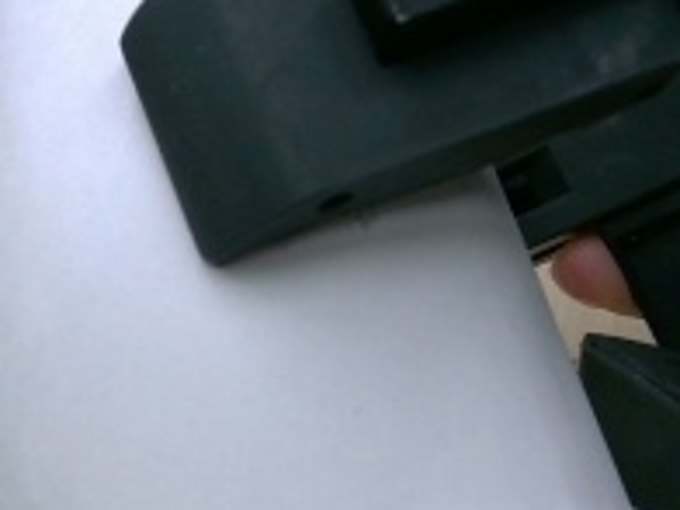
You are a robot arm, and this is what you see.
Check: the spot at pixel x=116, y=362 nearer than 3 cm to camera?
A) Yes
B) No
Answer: B) No
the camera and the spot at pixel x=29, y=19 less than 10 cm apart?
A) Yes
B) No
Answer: A) Yes
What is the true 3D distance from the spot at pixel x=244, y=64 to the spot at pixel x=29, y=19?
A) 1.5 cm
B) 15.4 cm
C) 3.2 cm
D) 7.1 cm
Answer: C) 3.2 cm
